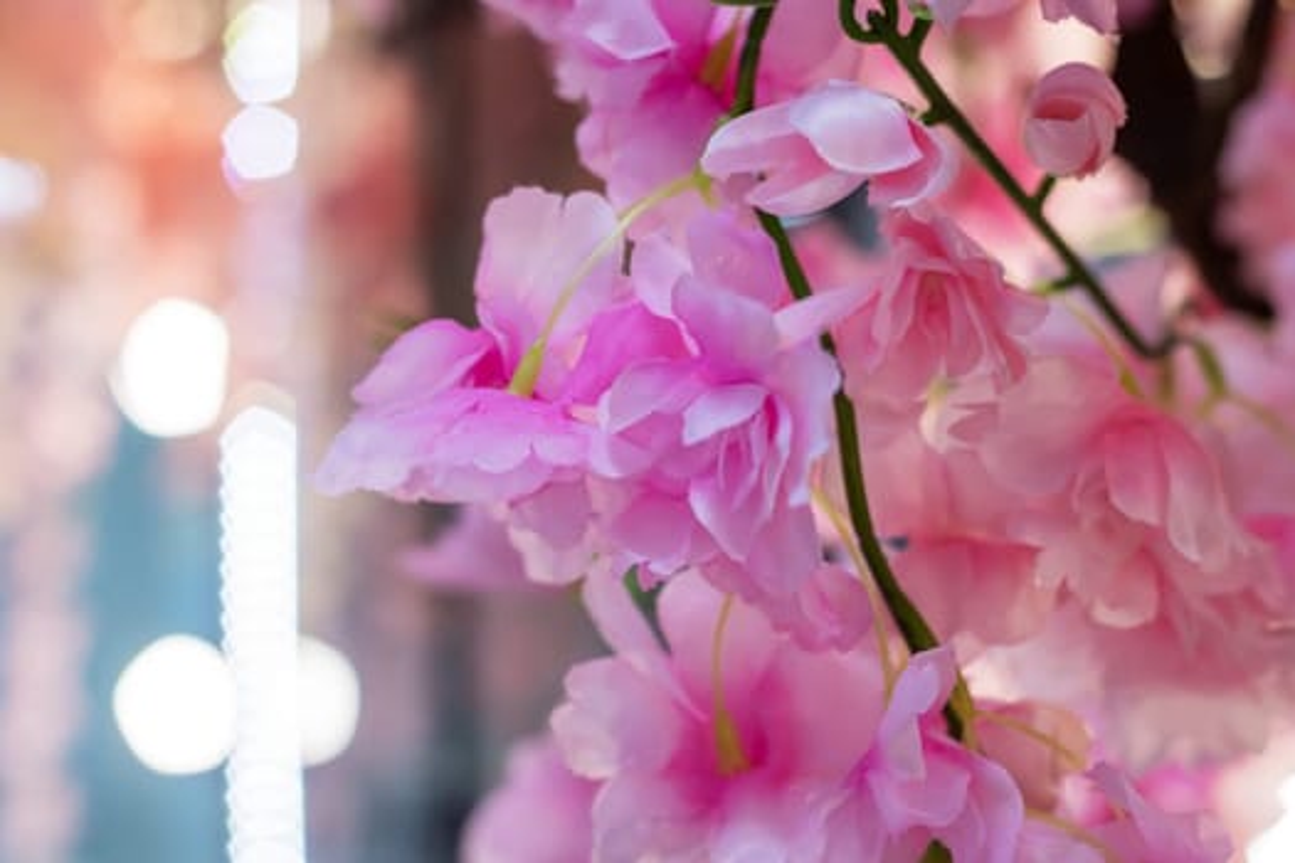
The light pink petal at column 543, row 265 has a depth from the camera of 18 in.
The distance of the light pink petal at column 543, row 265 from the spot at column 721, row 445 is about 2 in.
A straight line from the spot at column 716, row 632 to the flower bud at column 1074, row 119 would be 5 in long.
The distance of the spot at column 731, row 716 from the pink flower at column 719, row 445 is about 3 in.
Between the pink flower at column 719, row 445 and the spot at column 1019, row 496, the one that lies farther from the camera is the spot at column 1019, row 496.
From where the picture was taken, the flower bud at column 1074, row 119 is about 18 in away.
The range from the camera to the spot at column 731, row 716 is 20 in.
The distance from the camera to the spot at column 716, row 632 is 20 in.
